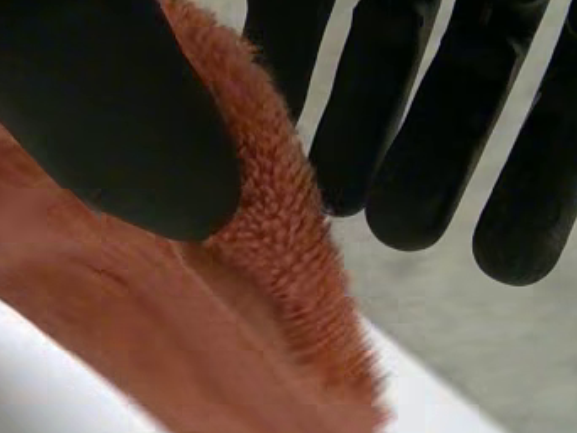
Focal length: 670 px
Question: Tell me if the spot at pixel 528,294 is beyond 90 centimeters from the camera. (Y/N)
Answer: N

Question: Give me the depth of the spot at pixel 554,388.
Answer: around 64 centimeters

Question: Estimate depth: the spot at pixel 405,425.
Answer: around 56 centimeters

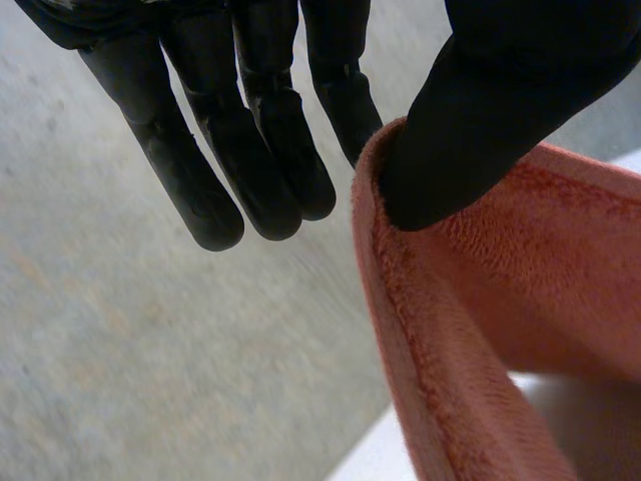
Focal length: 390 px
Question: Tell me if the spot at pixel 64,65 is beyond 33 centimeters from the camera. (Y/N)
Answer: Y

Question: Give me the depth of the spot at pixel 204,287.
Answer: around 68 centimeters

Question: Estimate depth: the spot at pixel 284,458.
Answer: around 66 centimeters

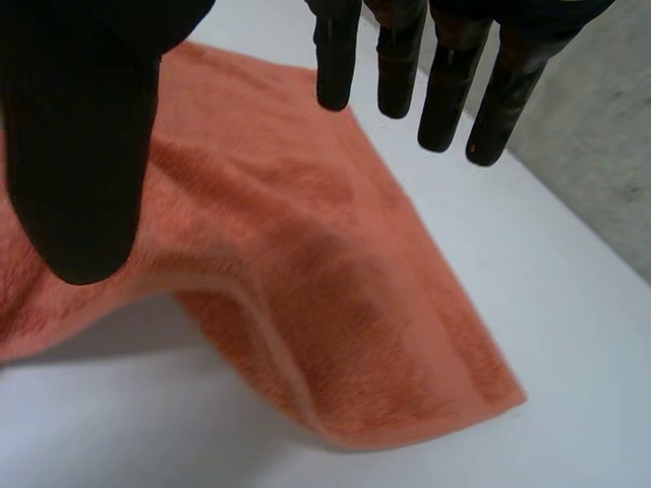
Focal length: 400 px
Question: Tell me if the spot at pixel 553,364 is beyond 67 centimeters from the camera. (Y/N)
Answer: N

Question: Give me the depth of the spot at pixel 493,263.
Answer: around 43 centimeters

Question: Estimate depth: the spot at pixel 571,348.
Answer: around 40 centimeters

